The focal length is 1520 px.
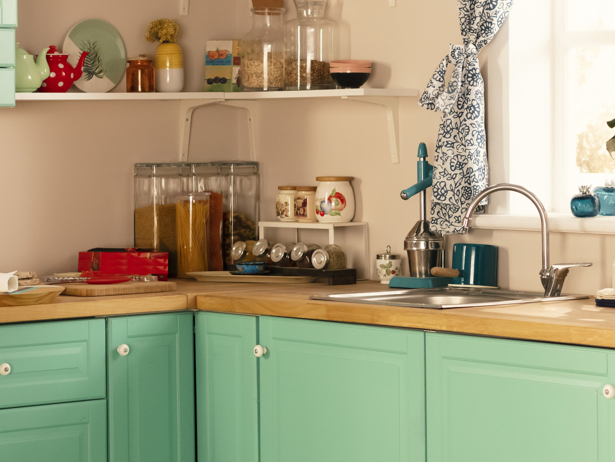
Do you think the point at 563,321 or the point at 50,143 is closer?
the point at 563,321

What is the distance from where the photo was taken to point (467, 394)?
335cm

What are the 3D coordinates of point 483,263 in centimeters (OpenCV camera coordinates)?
(46, 8, 398)

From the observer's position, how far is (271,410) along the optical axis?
378 cm

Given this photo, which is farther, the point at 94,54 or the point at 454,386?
the point at 94,54

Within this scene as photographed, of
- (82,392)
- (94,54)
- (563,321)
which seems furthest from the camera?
(94,54)

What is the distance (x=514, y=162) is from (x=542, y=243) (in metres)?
0.33

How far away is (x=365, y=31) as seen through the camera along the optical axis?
14.2 feet

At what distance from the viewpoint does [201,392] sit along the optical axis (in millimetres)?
3954

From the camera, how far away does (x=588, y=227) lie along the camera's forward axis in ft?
12.5

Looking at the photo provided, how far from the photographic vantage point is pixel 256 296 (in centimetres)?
382

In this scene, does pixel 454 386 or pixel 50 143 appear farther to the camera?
pixel 50 143

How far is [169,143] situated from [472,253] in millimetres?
1131

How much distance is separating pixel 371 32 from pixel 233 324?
992mm

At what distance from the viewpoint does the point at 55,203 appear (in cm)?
442

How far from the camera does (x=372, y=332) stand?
3544 mm

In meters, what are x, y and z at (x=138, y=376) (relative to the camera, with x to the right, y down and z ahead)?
(-0.43, 0.37, 3.87)

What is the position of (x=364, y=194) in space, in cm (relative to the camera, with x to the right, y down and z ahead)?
(16, -11, 437)

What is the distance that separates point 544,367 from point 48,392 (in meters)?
1.25

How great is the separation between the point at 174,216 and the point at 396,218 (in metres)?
0.66

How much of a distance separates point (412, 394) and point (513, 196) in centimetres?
83

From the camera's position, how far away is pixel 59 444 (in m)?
3.75

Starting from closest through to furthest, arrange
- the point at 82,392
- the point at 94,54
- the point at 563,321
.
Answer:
the point at 563,321 < the point at 82,392 < the point at 94,54
